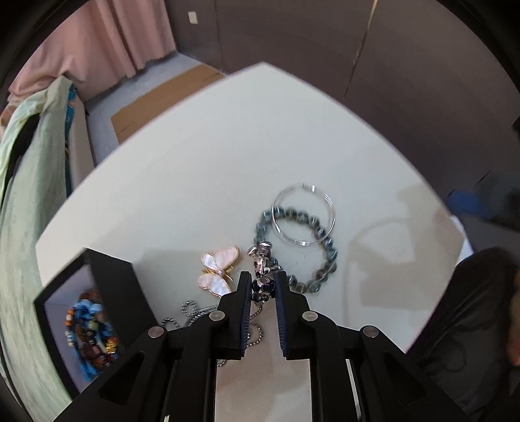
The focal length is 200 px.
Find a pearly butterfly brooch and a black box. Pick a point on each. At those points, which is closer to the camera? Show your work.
Pearly butterfly brooch: pixel (217, 264), depth ≈ 14.8 cm
Black box: pixel (129, 312), depth ≈ 10.3 cm
Depths: 10.3 < 14.8
Closer to the camera: black box
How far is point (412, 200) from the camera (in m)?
0.16
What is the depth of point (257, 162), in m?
0.17
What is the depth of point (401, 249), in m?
0.15
